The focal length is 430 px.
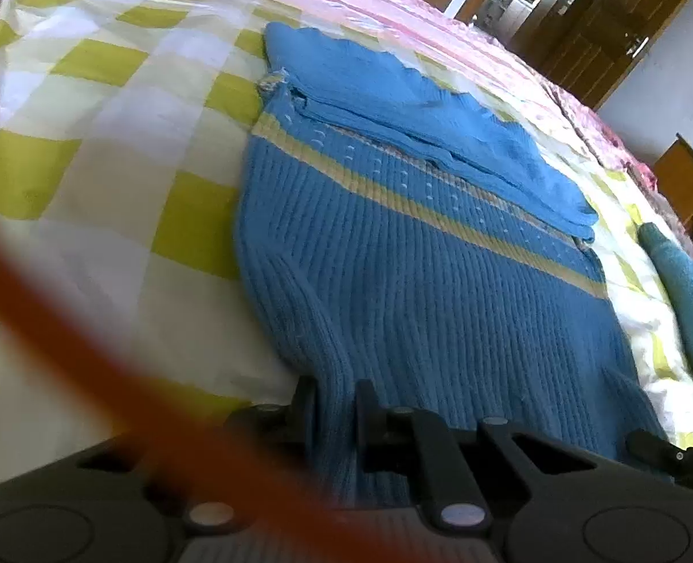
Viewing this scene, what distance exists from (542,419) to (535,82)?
1056mm

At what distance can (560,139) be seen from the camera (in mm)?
676

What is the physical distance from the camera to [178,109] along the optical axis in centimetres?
22.3

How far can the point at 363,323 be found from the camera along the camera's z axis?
0.198m

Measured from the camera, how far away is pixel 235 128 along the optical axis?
236 mm

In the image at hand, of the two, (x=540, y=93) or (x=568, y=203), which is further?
(x=540, y=93)

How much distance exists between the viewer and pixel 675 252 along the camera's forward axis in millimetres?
469

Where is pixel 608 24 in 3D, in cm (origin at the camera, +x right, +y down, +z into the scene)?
(175.7, -171.7, 207.6)

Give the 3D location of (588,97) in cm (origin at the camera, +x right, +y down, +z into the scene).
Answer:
(155.1, -117.6, 223.5)

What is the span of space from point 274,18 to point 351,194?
30.1cm

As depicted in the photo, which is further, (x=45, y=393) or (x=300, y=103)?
(x=300, y=103)

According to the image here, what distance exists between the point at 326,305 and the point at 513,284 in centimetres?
14.4

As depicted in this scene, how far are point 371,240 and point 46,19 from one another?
31.3cm

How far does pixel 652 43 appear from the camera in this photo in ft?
5.757

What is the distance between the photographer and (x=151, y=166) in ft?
0.629

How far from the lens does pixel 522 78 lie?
2.875 ft

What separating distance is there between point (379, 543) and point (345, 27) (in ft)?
1.951

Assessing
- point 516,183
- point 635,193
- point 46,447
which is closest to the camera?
point 46,447

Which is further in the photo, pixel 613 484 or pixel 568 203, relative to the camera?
pixel 568 203

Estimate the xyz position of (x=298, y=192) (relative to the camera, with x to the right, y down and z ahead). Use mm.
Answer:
(-25, -47, 221)

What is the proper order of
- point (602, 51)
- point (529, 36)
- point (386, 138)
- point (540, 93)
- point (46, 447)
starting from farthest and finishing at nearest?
point (529, 36), point (602, 51), point (540, 93), point (386, 138), point (46, 447)

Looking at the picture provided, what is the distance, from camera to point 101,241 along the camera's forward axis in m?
0.157

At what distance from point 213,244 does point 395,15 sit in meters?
0.740
